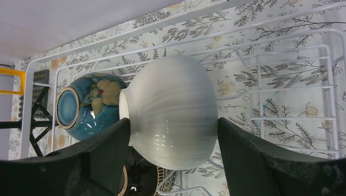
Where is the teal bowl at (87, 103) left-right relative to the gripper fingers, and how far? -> Left: 11.8 centimetres.
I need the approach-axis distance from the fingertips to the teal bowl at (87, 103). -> Approx. 6.8 centimetres.
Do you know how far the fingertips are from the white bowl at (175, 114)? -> Approx. 1.9 centimetres.
